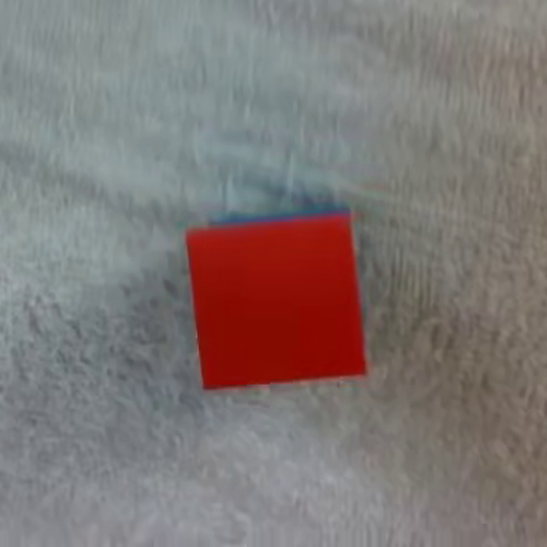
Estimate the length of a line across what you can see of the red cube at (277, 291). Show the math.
Actual size ≈ 4.5 cm
Opposite edges: (193, 300), (359, 283)
Apparent size = √((359 − 193)² + (300 − 283)²) = 167 px
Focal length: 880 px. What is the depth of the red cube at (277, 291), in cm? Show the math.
Depth = focal length × actual size ÷ apparent size = 880 × 4.5 ÷ 167 = 23.7 cm
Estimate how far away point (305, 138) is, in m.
0.278
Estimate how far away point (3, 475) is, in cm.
28.4
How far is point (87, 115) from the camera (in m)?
0.280
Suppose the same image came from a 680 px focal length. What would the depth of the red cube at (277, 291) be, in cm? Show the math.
Depth = focal length × actual size ÷ apparent size = 680 × 4.5 ÷ 167 = 18.3 cm
